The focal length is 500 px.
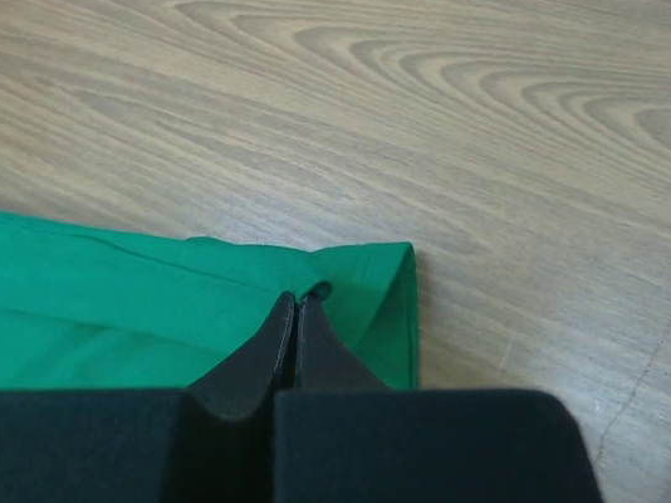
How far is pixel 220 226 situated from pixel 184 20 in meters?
0.139

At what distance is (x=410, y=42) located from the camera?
24.8 centimetres

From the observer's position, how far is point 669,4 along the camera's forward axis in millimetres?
214

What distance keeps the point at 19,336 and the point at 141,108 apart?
0.151 m

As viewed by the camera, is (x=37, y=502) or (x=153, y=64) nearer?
(x=37, y=502)

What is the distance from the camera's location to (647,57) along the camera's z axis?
21.2cm

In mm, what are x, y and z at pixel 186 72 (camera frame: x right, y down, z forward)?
(-90, -108, 290)

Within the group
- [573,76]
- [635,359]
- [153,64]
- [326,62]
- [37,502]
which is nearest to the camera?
[37,502]

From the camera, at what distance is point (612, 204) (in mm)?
206

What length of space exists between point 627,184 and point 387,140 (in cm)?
10.5

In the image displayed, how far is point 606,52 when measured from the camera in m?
0.218

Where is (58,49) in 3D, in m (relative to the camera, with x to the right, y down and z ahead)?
(-0.193, -0.140, 0.330)

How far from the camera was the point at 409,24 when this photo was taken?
25.1 cm

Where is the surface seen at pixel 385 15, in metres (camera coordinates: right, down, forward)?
(0.026, -0.124, 0.256)

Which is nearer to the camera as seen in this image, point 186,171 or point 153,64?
point 186,171

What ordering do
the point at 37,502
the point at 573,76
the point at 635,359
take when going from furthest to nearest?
the point at 573,76 > the point at 635,359 > the point at 37,502

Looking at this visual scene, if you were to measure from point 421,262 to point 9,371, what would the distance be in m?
0.239

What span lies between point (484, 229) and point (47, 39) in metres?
0.326

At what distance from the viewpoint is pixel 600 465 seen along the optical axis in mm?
190

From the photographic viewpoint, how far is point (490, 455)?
32 millimetres

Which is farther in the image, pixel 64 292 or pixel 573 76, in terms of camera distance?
pixel 64 292

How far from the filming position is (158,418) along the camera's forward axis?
34 mm

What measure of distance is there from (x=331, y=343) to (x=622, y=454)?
0.489 ft
